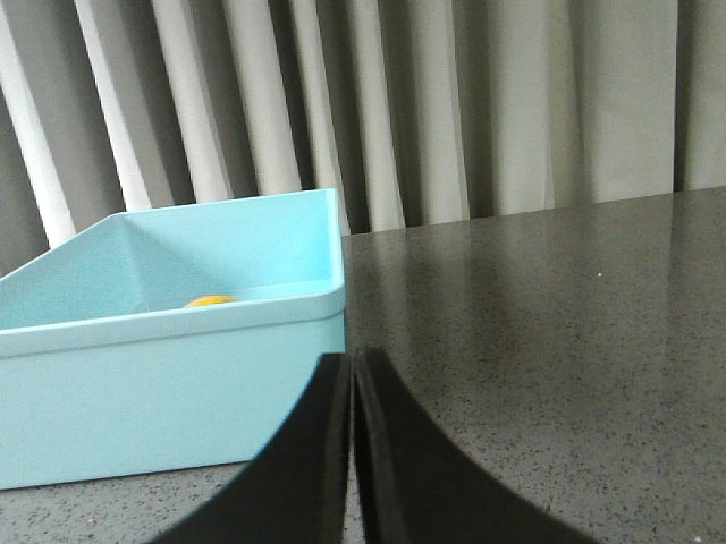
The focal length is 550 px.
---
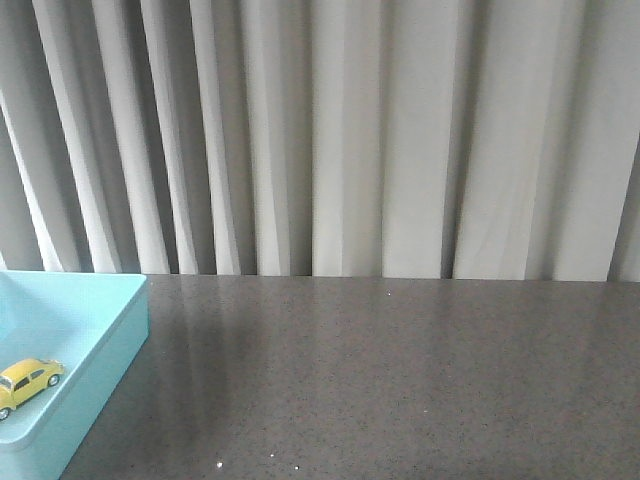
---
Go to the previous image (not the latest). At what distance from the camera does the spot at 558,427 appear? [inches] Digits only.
12.8
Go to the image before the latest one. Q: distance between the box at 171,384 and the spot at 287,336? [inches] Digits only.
2.7
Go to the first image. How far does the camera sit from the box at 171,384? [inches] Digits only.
11.8
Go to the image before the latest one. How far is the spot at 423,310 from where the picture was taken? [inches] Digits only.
20.0
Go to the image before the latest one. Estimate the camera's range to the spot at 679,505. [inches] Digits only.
10.2
